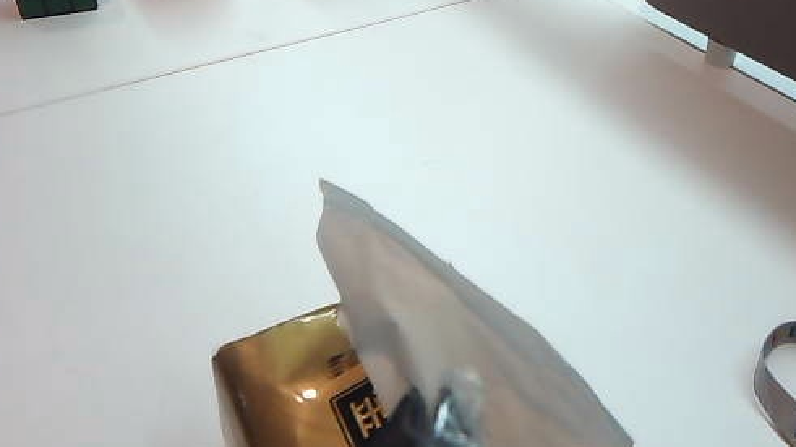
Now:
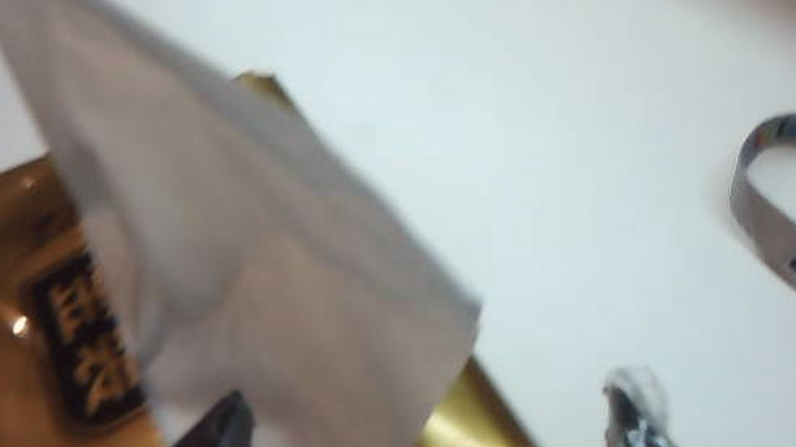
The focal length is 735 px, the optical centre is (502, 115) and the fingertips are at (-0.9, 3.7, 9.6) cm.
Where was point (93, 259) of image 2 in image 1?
[375, 388]
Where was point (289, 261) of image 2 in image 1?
[509, 405]
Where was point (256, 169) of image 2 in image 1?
[494, 346]
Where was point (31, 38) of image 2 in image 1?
[353, 251]
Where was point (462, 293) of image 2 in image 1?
[616, 429]
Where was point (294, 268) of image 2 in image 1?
[511, 406]
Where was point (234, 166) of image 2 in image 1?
[480, 342]
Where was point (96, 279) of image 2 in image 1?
[379, 400]
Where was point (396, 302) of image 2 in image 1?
[576, 436]
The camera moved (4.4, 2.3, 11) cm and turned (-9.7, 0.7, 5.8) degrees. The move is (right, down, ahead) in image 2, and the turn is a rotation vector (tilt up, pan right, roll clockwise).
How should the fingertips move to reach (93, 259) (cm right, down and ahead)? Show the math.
Match in image 1: (375, 388)
Lens distortion: small
Corrected for the turn = (375, 388) rotated by (9.7, -0.7, -5.8) degrees = (393, 265)
Shift in x = 393 − 93 = 300 px
Pixels from centre = 393 − 502 = -109 px
Depth = (focal length × move right − pixels from centre × move ahead) / shift = (735 × 4.4 − (-109) × 11) / 300 = (3234 − (-1199)) / 300 = 4433 / 300 = 14.8 cm
Right of the camera = (x − centre x) × depth / focal length = (93 − 502) × 14.8 / 735 = -8.2 cm
Down from the camera = (y − centre y) × depth / focal length = (259 − 115) × 14.8 / 735 = 2.9 cm
Offset = (right, down, depth) − fingertips = (-8.2, 2.9, 14.8) − (-0.9, 3.7, 9.6) = (-7.3, -0.8, 5.2) cm
Between the fingers? no
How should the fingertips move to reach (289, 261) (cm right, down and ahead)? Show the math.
Match in image 1: (509, 405)
Lens distortion: small
Corrected for the turn = (509, 405) rotated by (9.7, -0.7, -5.8) degrees = (522, 268)
Shift in x = 522 − 289 = 233 px
Pixels from centre = 522 − 502 = 20 px
Depth = (focal length × move right − pixels from centre × move ahead) / shift = (735 × 4.4 − 20 × 11) / 233 = (3234 − 220) / 233 = 3014 / 233 = 12.9 cm
Right of the camera = (x − centre x) × depth / focal length = (289 − 502) × 12.9 / 735 = -3.7 cm
Down from the camera = (y − centre y) × depth / focal length = (261 − 115) × 12.9 / 735 = 2.6 cm
Offset = (right, down, depth) − fingertips = (-3.7, 2.6, 12.9) − (-0.9, 3.7, 9.6) = (-2.8, -1.1, 3.3) cm
Between the fingers? no
